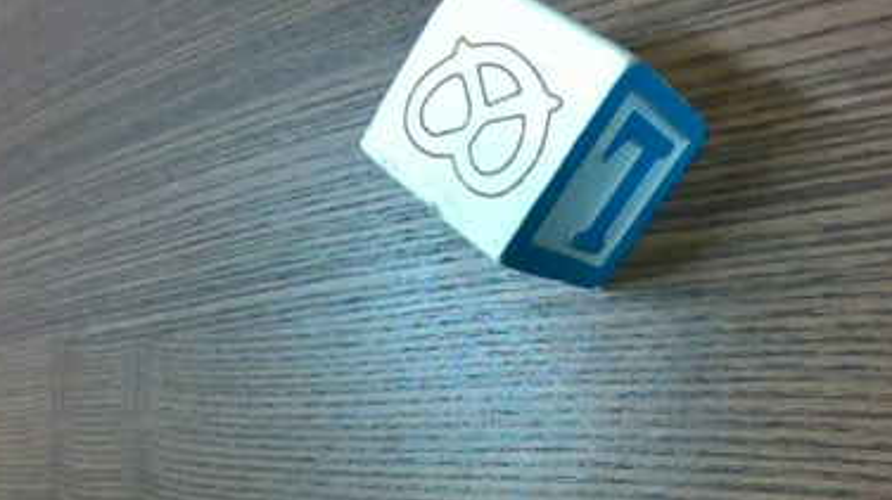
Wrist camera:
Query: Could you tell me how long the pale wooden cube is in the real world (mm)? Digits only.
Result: 41
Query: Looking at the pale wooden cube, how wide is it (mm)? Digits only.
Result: 28
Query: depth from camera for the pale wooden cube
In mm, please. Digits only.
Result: 93
